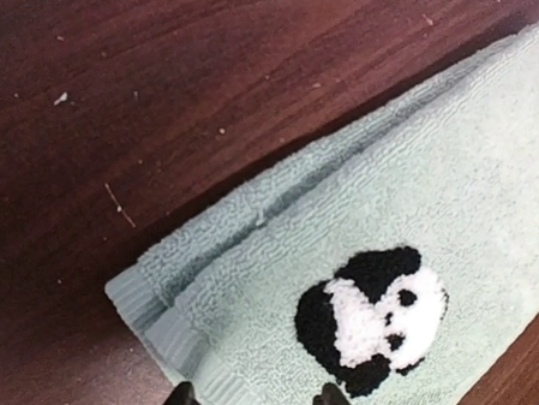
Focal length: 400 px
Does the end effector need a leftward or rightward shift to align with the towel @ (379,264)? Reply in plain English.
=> To reach the towel @ (379,264), the hand has to go right.
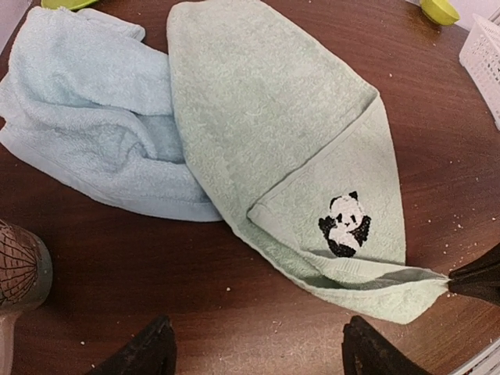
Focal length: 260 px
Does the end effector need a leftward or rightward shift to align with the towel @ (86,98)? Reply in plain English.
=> To reach the towel @ (86,98), the hand has to go left.
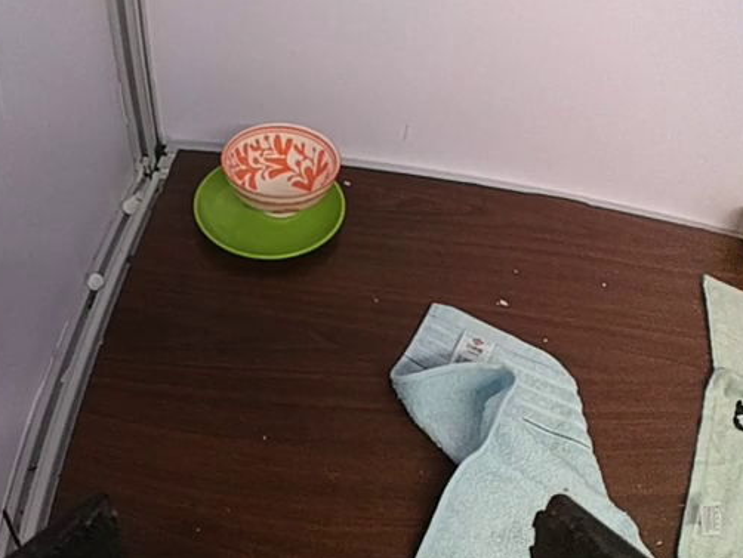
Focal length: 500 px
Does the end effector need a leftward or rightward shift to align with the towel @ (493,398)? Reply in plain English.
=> To reach the towel @ (493,398), the hand has to go right.
